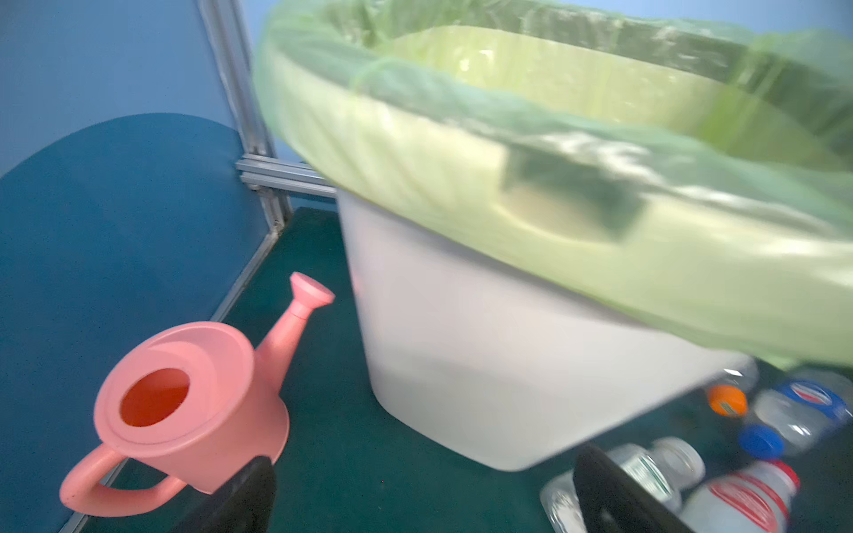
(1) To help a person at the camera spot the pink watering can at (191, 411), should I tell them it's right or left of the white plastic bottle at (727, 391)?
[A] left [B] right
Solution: A
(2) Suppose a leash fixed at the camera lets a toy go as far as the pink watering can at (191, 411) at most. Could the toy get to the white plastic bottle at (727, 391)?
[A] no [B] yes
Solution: A
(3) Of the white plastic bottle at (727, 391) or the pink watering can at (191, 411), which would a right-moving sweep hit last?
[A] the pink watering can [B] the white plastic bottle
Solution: B
